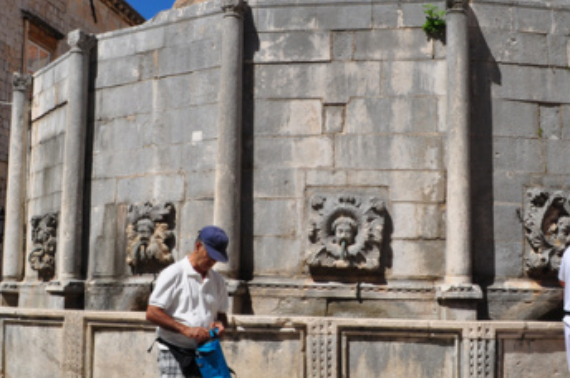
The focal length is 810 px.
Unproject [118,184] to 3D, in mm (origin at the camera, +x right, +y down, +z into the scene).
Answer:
(-1793, -43, 8868)

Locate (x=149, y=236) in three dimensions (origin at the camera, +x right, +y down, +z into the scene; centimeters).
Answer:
(-137, 48, 834)

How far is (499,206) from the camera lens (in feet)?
25.2

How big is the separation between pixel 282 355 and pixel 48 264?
4.61 meters

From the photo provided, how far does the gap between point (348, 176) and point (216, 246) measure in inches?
112

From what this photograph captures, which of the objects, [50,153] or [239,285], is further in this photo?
[50,153]

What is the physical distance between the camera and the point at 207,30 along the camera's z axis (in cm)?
841

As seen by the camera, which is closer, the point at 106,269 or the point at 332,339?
the point at 332,339

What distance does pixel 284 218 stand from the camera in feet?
25.8

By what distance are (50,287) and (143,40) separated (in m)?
2.83

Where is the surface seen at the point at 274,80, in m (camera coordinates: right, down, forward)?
(-0.10, -1.08, 8.14)

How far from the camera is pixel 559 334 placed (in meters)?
5.93

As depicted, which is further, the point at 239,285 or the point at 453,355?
the point at 239,285

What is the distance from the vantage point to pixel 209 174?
320 inches

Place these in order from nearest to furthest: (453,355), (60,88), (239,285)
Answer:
(453,355) < (239,285) < (60,88)

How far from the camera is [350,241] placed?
7596 mm

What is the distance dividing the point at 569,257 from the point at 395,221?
7.05ft

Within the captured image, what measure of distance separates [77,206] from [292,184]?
2533 millimetres

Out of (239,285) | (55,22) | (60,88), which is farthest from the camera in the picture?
(55,22)

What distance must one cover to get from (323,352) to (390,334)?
511 mm

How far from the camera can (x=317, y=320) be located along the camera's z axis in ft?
19.8

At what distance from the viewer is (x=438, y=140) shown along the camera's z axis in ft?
25.3

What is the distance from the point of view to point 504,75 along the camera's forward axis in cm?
791
